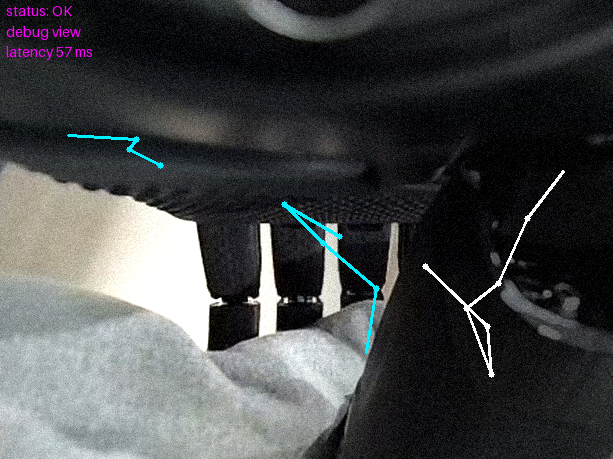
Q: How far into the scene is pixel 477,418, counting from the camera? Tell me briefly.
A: Maybe 5.9 centimeters.
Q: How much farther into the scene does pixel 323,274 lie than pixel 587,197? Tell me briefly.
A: That's about 8.8 centimeters.
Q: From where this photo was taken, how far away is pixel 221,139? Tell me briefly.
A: It's roughly 6.0 centimeters from the lens.
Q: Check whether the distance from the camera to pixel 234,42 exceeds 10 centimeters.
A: no
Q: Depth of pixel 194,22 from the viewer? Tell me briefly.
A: Its depth is about 5.2 centimeters.
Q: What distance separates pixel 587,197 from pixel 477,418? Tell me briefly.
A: Roughly 3.7 centimeters in a straight line.
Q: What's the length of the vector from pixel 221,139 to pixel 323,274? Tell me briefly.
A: Somewhere around 9.1 centimeters.
